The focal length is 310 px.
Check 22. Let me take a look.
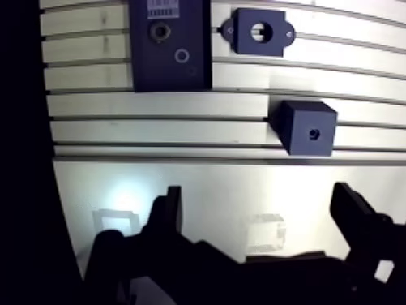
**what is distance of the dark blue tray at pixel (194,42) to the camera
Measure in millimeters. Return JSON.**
{"answer_mm": 473}

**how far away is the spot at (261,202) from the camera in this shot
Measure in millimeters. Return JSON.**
{"answer_mm": 585}

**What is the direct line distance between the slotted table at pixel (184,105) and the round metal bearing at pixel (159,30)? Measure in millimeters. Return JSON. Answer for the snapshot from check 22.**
{"answer_mm": 134}

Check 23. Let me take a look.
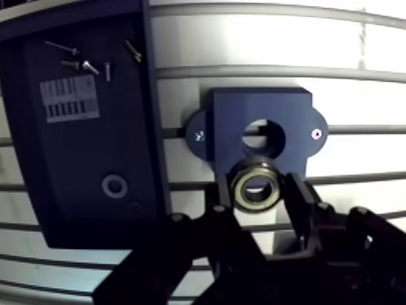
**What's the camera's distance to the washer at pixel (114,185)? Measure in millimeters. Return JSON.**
{"answer_mm": 266}

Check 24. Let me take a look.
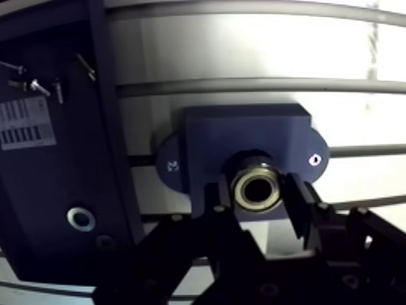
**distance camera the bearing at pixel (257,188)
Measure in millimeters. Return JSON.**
{"answer_mm": 178}

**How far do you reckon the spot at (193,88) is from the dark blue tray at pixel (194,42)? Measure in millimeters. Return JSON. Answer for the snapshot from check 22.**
{"answer_mm": 77}

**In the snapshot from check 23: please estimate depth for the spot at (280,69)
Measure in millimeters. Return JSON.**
{"answer_mm": 239}

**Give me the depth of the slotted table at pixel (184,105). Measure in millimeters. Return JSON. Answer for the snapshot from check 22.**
{"answer_mm": 522}

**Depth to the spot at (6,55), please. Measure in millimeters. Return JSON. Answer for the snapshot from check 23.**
{"answer_mm": 205}

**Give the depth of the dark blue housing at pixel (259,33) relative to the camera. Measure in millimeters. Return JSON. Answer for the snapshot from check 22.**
{"answer_mm": 476}

